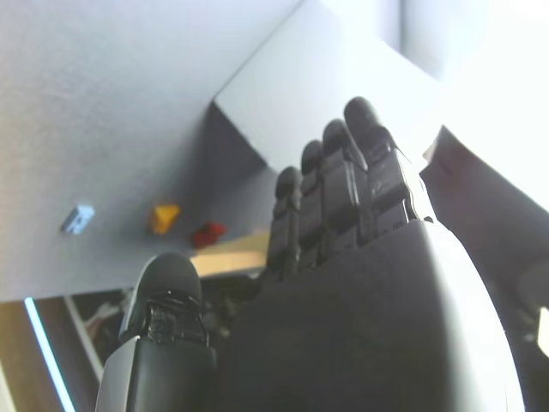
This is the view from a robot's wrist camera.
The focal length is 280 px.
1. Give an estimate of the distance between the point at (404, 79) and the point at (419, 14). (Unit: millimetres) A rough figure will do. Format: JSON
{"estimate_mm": 215}
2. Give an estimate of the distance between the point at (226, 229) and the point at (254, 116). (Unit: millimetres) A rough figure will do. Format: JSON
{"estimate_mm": 313}
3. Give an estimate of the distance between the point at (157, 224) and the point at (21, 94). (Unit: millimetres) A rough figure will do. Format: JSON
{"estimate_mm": 210}
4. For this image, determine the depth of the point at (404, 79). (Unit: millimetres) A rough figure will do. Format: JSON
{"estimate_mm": 227}
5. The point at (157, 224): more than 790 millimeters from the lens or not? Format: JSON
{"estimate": false}
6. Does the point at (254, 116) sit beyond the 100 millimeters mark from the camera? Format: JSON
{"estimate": true}
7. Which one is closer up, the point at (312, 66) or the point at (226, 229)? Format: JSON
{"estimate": "point at (312, 66)"}
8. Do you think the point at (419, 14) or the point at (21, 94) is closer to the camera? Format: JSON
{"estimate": "point at (21, 94)"}
